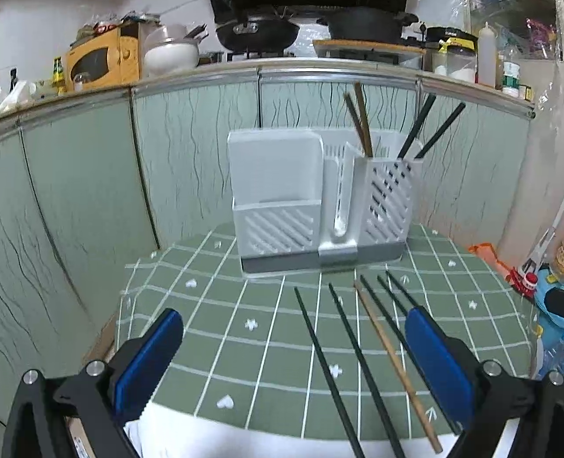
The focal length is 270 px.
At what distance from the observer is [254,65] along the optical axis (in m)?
0.653

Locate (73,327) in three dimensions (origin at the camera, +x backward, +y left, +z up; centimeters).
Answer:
(-54.5, 58.4, -26.6)

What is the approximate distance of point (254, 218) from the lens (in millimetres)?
311

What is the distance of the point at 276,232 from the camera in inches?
12.78

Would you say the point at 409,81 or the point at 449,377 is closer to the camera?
the point at 449,377

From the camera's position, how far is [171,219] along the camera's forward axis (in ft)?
3.086

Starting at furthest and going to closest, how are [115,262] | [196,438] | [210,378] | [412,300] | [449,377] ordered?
1. [115,262]
2. [412,300]
3. [210,378]
4. [196,438]
5. [449,377]

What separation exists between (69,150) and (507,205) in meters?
1.349

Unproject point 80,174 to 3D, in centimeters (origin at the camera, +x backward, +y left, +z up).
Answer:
(-57.8, 55.5, 15.4)

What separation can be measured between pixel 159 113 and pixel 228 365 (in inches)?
31.15

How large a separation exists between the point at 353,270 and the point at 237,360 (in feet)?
0.669

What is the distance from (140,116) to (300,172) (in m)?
0.736

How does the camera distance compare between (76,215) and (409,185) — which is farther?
(76,215)

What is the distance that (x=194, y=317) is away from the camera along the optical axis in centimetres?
29.5

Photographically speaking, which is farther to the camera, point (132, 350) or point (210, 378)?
point (210, 378)

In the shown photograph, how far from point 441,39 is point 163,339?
46.68 inches

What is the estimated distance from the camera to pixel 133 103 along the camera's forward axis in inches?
28.98

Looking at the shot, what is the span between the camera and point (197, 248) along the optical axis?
41.8cm

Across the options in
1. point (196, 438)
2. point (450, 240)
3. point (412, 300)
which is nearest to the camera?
point (196, 438)

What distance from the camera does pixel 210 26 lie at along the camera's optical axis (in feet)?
3.432

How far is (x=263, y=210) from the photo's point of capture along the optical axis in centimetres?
30.6

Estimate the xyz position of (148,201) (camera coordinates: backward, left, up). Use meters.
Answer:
(-0.916, 0.496, 0.103)

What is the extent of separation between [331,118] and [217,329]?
62.2 centimetres
